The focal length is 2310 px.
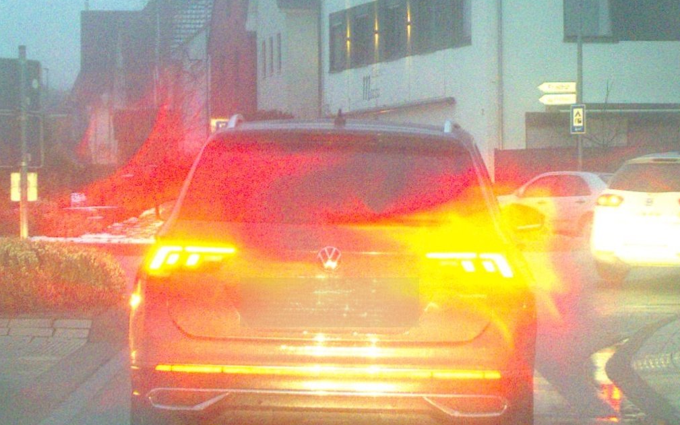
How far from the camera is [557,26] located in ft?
179

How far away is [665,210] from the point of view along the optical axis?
80.1 feet

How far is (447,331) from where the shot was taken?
9517mm

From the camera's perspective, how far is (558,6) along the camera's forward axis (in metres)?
54.7

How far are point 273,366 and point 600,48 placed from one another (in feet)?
151

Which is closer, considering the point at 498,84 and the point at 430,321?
the point at 430,321

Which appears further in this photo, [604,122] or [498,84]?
[498,84]

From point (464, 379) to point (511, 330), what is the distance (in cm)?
29

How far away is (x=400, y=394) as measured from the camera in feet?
31.1

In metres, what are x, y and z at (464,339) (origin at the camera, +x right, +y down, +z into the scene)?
(0.51, 0.52, 9.52)

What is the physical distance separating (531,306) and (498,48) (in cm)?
4544

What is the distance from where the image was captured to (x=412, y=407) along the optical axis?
9.49 m

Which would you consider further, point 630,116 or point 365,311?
point 630,116

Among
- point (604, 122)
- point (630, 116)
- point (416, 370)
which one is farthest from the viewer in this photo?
point (630, 116)

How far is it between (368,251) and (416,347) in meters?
0.44

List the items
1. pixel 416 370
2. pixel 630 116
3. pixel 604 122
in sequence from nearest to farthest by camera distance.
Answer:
pixel 416 370 < pixel 604 122 < pixel 630 116

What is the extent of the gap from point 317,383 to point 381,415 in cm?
30

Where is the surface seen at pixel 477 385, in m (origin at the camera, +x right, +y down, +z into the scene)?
(0.57, 0.71, 9.51)

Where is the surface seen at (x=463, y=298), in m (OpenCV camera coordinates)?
(0.51, 0.35, 9.56)

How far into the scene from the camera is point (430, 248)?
9567 millimetres

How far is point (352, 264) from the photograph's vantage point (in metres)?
9.57

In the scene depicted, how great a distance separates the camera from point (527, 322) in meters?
9.61

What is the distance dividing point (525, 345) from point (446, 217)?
621 mm
